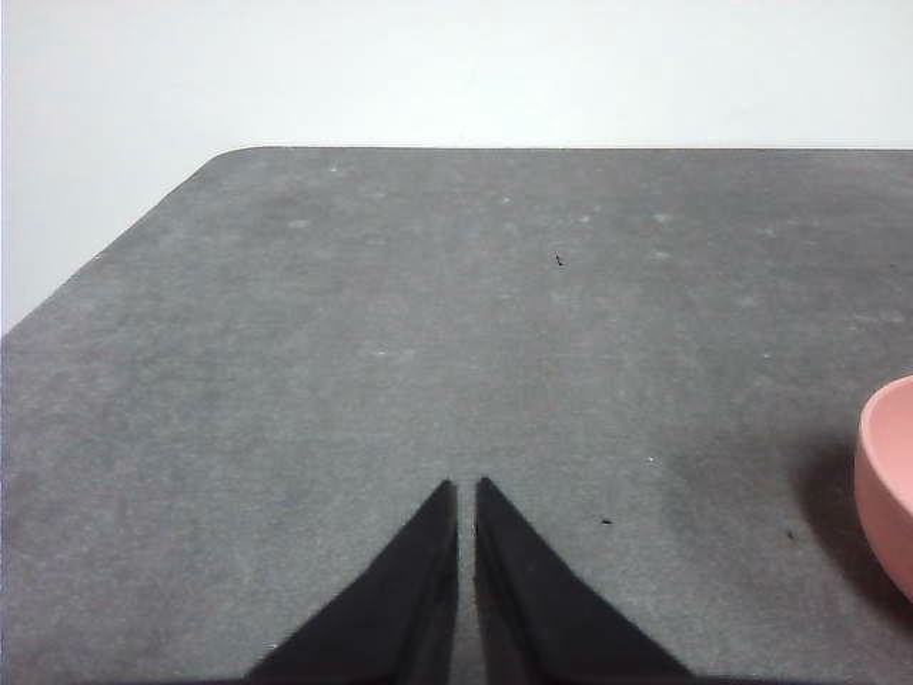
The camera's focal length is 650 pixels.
The TCP must translate sideways to align with the red bowl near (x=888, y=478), by 13.5 centimetres right.
Looking down the gripper's axis, the fingertips are behind the red bowl by 7.7 centimetres.
